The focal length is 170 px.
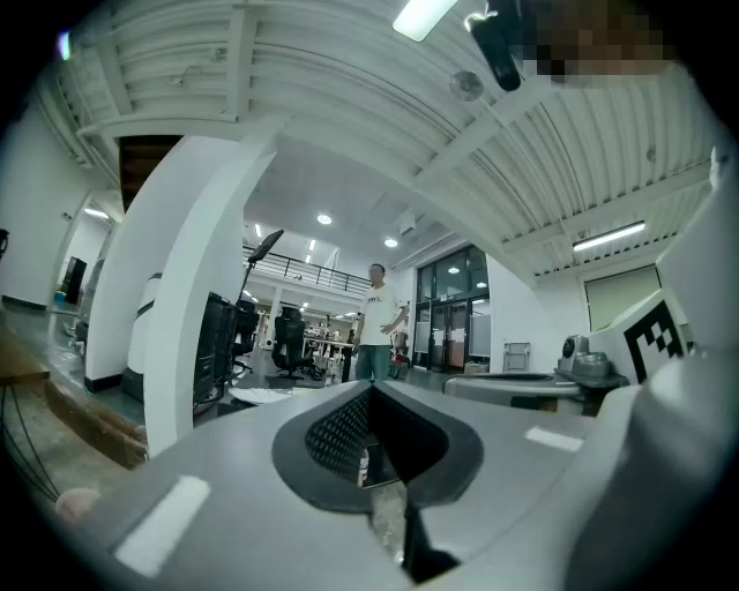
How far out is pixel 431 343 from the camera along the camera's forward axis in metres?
5.929

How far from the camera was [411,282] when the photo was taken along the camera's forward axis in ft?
23.420

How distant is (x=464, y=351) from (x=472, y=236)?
389.6 centimetres

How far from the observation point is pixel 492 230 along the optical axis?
2133mm

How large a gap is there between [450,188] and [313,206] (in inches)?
203.93

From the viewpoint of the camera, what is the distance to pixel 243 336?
2256 mm

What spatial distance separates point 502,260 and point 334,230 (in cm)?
584.8

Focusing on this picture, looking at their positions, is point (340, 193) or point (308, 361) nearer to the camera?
point (308, 361)

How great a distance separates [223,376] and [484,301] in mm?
5783

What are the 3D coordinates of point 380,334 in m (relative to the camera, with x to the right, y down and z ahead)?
(0.121, 0.416, 1.822)

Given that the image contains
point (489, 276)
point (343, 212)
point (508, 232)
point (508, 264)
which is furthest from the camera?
point (343, 212)

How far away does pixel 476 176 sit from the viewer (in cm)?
142.6

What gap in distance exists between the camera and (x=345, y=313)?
7279 millimetres

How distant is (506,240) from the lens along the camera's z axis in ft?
7.431

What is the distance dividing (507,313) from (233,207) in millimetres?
5127

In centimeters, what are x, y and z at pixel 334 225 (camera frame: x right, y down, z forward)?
(-133.7, -268.4, 636.5)

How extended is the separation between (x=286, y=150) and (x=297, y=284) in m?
5.350

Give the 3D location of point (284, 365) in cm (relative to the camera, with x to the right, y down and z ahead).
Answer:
(-112.3, 93.6, 209.5)

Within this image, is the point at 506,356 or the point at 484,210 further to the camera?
the point at 506,356

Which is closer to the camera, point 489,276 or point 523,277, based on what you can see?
point 523,277

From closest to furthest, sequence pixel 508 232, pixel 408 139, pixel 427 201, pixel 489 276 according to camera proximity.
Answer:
pixel 408 139
pixel 427 201
pixel 508 232
pixel 489 276

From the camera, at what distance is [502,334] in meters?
3.574

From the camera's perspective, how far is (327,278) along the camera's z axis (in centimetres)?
702.2
